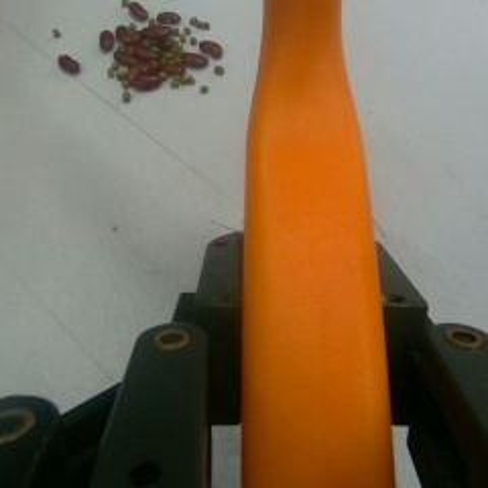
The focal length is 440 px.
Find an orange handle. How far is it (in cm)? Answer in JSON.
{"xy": [316, 395], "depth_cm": 6.7}
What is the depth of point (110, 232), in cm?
20.3
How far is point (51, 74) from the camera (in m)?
0.249
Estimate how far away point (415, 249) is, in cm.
19.9
